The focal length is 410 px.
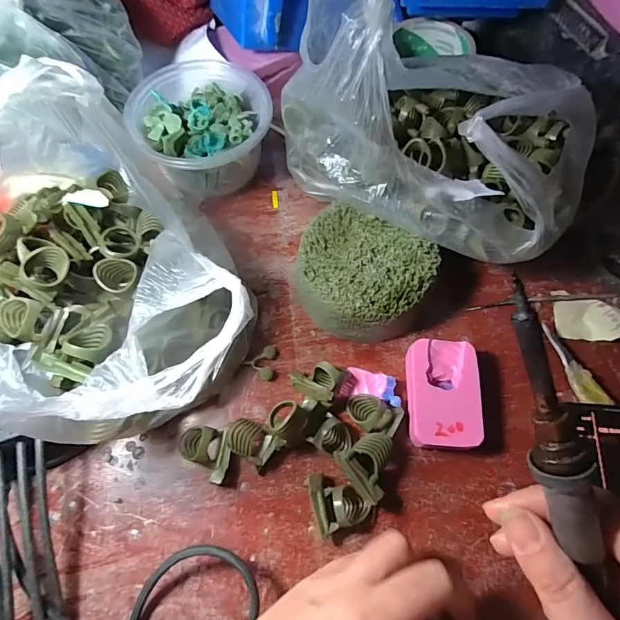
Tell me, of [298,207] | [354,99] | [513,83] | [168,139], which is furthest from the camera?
[298,207]

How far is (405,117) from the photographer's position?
31.8 cm

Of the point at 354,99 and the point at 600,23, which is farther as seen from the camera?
the point at 600,23

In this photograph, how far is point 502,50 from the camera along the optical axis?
419mm

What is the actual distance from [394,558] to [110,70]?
407mm

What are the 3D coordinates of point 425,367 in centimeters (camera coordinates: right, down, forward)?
(7.9, 3.9, 28.1)

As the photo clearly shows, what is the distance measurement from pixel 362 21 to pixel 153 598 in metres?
0.334

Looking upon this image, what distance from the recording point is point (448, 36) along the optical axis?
407mm

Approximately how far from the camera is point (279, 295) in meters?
0.330

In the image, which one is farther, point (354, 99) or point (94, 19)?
point (94, 19)

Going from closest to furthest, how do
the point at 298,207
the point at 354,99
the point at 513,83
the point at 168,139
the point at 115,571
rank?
the point at 354,99
the point at 115,571
the point at 513,83
the point at 168,139
the point at 298,207

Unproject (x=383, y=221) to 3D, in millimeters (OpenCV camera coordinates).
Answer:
(55, -66, 306)

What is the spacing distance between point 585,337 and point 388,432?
0.169 meters

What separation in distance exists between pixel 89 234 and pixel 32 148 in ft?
0.226

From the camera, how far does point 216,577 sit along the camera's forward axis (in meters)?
0.250

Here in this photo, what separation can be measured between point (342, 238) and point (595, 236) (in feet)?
0.711

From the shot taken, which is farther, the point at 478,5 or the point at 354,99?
the point at 478,5

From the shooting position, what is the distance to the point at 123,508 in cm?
26.7

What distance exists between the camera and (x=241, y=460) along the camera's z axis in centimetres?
27.7

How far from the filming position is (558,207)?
29.6 cm

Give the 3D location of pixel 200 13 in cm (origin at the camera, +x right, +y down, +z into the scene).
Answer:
(-11.1, -30.1, 41.7)

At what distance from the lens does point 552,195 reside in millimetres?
280

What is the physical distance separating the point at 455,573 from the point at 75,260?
1.036ft
